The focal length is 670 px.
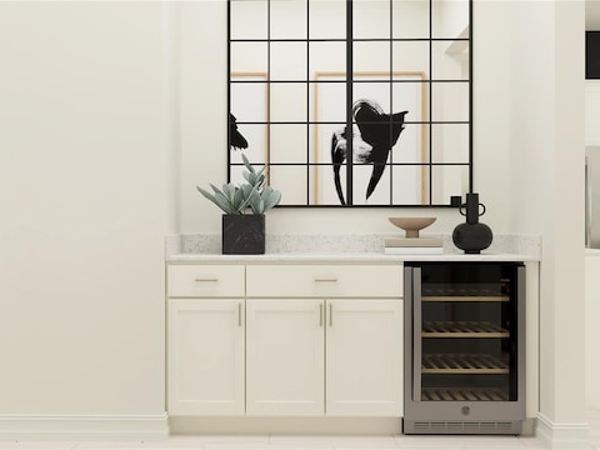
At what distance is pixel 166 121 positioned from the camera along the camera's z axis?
3.22 metres

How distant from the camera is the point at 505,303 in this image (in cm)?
329

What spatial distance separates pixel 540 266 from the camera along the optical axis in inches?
128

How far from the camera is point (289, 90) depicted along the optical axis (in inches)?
148

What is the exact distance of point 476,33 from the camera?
3754 mm

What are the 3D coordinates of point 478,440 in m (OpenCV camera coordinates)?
(0.84, 1.02, 3.22)

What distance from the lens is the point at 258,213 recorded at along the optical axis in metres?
3.44

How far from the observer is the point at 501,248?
3.69m

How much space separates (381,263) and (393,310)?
231mm

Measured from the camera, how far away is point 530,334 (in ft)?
10.7

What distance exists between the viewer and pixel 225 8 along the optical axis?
371 centimetres

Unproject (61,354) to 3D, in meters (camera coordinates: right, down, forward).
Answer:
(-1.12, 0.61, 3.13)

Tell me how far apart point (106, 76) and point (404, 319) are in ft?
5.94

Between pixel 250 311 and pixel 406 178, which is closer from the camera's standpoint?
pixel 250 311

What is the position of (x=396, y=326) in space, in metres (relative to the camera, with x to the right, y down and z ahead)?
(0.46, 0.48, 3.22)

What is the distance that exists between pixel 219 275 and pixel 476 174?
61.2 inches

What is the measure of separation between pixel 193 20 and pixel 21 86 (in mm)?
1025

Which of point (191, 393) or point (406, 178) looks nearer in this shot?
point (191, 393)

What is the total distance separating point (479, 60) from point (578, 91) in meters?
0.80

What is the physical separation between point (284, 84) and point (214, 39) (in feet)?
1.49

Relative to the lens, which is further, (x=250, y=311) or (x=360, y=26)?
(x=360, y=26)
